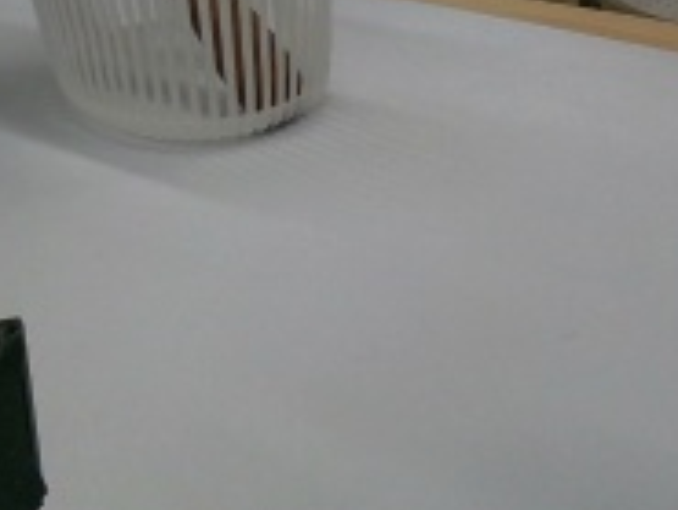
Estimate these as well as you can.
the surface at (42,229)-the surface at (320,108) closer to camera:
The surface at (42,229)
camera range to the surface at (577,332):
23.5 cm
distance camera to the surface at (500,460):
19.6 cm
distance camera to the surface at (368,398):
21.4 cm
